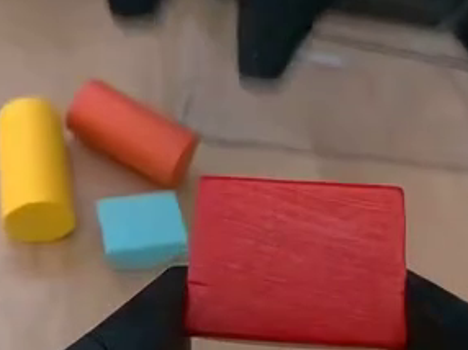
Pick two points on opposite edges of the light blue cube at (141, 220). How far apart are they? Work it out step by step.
Actual size: about 3.3 cm
Edges: (138, 194), (147, 267)
Size in the image = sqrt((147 - 138)^2 + (267 - 194)^2) = 74 px
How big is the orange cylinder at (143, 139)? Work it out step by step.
Actual size: about 6.2 cm
Edges: (74, 101), (187, 164)
Size in the image = sqrt((187 - 74)^2 + (164 - 101)^2) = 129 px
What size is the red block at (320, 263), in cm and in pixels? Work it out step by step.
Actual size: about 3.7 cm
Edges: (191, 255), (405, 269)
Size in the image = sqrt((405 - 191)^2 + (269 - 255)^2) = 214 px
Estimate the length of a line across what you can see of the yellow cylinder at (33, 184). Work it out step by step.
Actual size: about 6.6 cm
Edges: (23, 99), (41, 242)
Size in the image = sqrt((41 - 23)^2 + (242 - 99)^2) = 144 px
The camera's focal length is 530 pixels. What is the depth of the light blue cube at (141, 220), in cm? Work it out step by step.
Depth = focal length * actual size / size in the image = 530 * 3.3 / 74 = 23.6 cm
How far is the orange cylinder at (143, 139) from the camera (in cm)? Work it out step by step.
Depth = focal length * actual size / size in the image = 530 * 6.2 / 129 = 25.5 cm
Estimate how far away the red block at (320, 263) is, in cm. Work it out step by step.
Depth = focal length * actual size / size in the image = 530 * 3.7 / 214 = 9.2 cm
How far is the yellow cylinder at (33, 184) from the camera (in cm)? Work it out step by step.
Depth = focal length * actual size / size in the image = 530 * 6.6 / 144 = 24.3 cm
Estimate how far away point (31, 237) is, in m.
0.226
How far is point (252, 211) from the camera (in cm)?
9.5
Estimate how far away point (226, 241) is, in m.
0.094
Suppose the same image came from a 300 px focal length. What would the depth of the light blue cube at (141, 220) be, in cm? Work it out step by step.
Depth = focal length * actual size / size in the image = 300 * 3.3 / 74 = 13.4 cm
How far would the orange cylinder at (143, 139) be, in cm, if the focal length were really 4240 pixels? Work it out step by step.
Depth = focal length * actual size / size in the image = 4240 * 6.2 / 129 = 203.8 cm
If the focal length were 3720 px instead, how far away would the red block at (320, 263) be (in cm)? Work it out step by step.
Depth = focal length * actual size / size in the image = 3720 * 3.7 / 214 = 64.3 cm
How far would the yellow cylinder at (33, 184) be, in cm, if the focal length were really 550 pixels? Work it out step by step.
Depth = focal length * actual size / size in the image = 550 * 6.6 / 144 = 25.2 cm
